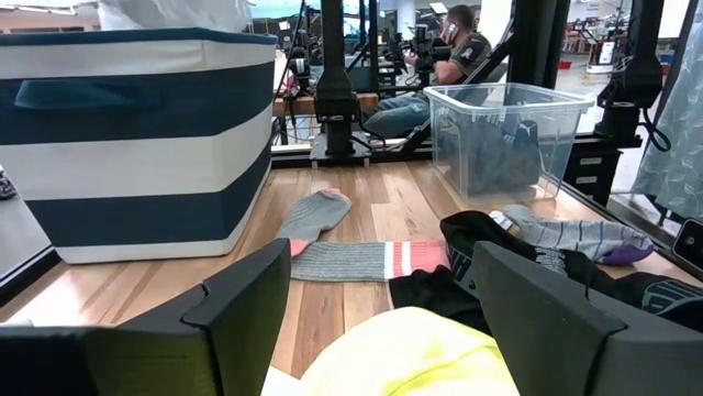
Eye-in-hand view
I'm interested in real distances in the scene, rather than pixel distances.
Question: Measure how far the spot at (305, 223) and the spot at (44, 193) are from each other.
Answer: 0.315 m.

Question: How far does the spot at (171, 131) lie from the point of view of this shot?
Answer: 0.378 m.

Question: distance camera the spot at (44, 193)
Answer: 0.406 m.

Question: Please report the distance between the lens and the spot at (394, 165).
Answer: 0.797 m.

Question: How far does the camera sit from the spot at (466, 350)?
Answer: 0.234 m.

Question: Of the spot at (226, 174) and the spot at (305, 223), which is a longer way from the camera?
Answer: The spot at (305, 223).

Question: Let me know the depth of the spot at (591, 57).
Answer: 3.824 m.

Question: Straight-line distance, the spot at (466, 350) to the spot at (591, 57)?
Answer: 4.682 m.

